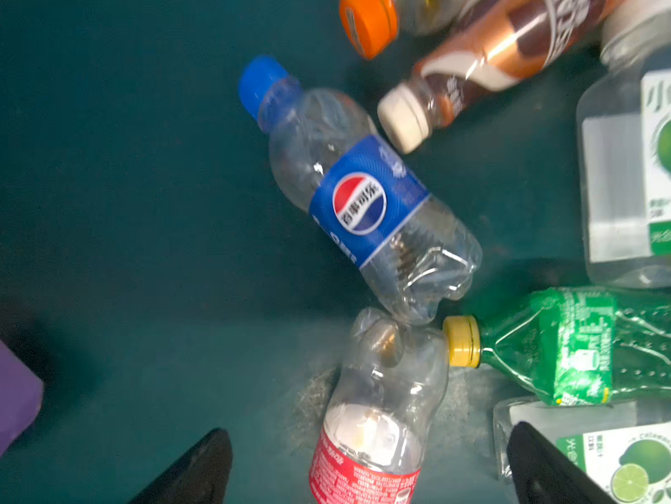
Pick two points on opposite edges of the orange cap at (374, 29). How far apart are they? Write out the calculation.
True span ≈ 3.0 cm
Opposite edges: (344, 29), (398, 29)
Apparent span = 398 - 344 = 54 px
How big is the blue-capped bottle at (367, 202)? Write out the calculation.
True span ≈ 15.7 cm
Opposite edges: (248, 65), (452, 299)
Apparent span = sqrt((452 - 248)^2 + (299 - 65)^2) = 310 px
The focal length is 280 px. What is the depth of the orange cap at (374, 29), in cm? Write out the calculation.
Depth = focal length * true span / apparent span = 280 * 3.0 / 54 = 15.6 cm
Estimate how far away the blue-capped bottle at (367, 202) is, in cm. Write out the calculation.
Depth = focal length * true span / apparent span = 280 * 15.7 / 310 = 14.2 cm
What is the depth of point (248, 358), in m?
0.196
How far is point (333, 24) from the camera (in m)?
0.186
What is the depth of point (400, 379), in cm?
14.9
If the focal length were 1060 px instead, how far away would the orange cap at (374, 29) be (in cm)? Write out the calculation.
Depth = focal length * true span / apparent span = 1060 * 3.0 / 54 = 58.9 cm
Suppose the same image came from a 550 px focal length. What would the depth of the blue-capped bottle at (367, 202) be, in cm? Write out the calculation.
Depth = focal length * true span / apparent span = 550 * 15.7 / 310 = 27.9 cm
